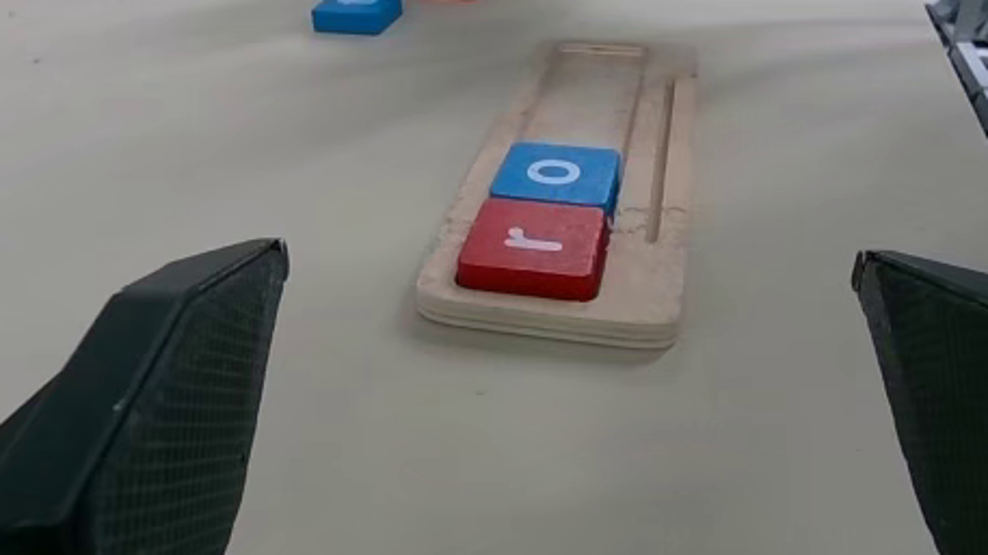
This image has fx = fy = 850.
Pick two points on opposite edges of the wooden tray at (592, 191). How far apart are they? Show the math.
Actual size ≈ 6.1 cm
Edges: (465, 178), (691, 201)
Apparent size = √((691 − 465)² + (201 − 178)²) = 227 px
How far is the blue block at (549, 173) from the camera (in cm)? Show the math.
Actual size ≈ 3.1 cm
Edges: (503, 167), (618, 182)
Apparent size = √((618 − 503)² + (182 − 167)²) = 116 px
Distance from the camera = focal length × actual size / apparent size = 850 × 3.1 / 116 = 22.7 cm
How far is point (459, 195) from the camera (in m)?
0.23
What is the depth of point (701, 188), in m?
0.24
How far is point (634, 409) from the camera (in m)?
0.17
